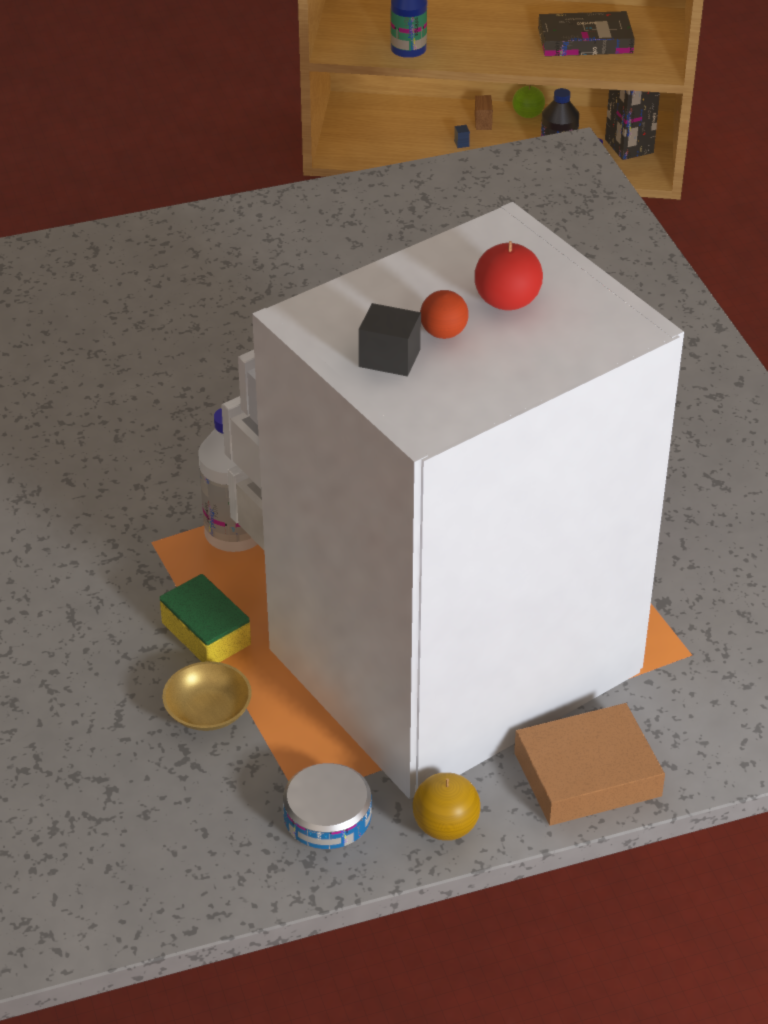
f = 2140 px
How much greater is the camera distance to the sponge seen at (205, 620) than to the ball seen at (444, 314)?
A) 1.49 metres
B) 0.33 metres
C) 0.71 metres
B

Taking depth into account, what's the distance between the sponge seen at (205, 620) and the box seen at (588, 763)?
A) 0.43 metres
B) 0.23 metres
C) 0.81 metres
A

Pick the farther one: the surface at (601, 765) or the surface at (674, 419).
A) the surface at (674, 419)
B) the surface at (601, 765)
A

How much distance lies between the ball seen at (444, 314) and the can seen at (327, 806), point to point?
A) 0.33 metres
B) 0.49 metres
B

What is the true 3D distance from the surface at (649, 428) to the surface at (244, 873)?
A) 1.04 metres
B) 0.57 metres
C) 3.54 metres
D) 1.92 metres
B

